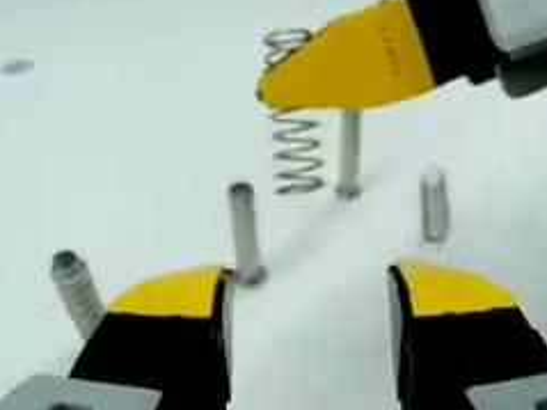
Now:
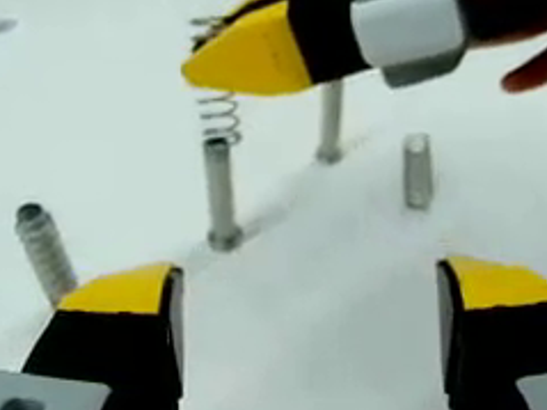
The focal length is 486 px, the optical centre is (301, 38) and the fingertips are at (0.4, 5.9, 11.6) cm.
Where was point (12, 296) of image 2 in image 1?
[44, 338]
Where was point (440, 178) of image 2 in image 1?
[456, 210]
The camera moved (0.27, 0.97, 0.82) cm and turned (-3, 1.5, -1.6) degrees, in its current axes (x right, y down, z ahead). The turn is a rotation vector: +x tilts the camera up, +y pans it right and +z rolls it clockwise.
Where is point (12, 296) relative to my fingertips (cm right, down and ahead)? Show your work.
Match in image 1: (44, 338)
Lens distortion: too large to triangulate
Depth: about 16.8 cm
Right of the camera: about -13.0 cm
Down from the camera: about 11.6 cm
From the fingertips = (right, down, depth) - fingertips = (-13.0, 11.6, 16.8) - (0.4, 5.9, 11.6) = (-13.4, 5.7, 5.2) cm
Between the fingers? no
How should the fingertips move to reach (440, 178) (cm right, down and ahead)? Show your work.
Match in image 1: (456, 210)
Lens distortion: too large to triangulate
Depth: about 26.4 cm
Right of the camera: about 8.0 cm
Down from the camera: about 8.0 cm
From the fingertips = (right, down, depth) - fingertips = (8.0, 8.0, 26.4) - (0.4, 5.9, 11.6) = (7.6, 2.1, 14.8) cm
Between the fingers? no
